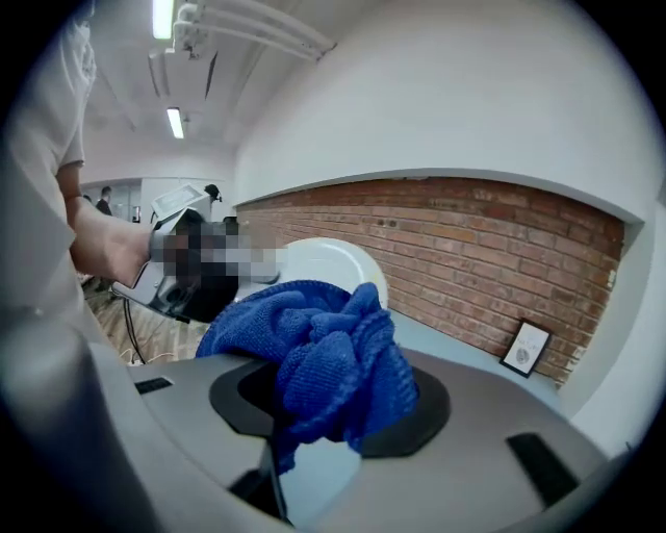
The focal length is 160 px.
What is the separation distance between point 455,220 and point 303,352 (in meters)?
0.746

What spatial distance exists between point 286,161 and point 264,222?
1078 millimetres

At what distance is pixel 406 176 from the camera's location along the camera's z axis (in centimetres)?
62.6

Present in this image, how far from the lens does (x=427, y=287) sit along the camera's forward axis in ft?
2.169

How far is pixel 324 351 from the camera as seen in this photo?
72mm

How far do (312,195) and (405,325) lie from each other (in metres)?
1.149

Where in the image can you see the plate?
(339,260)

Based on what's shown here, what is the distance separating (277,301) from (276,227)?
1.912 meters

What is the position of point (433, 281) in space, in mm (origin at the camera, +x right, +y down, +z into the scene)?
(457, 78, 639)

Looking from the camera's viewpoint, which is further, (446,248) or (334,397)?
(446,248)

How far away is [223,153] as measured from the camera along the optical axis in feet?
10.428

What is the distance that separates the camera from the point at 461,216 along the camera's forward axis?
52.5cm

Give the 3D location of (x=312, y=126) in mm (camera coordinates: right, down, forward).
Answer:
(-149, -1038, 950)

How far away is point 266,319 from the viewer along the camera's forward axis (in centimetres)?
8.0

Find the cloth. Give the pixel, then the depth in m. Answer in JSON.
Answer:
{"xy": [322, 359], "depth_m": 0.069}

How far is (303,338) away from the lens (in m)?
0.082

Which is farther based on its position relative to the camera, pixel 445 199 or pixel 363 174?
pixel 363 174

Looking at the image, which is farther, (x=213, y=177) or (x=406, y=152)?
(x=213, y=177)

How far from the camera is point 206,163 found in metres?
3.008
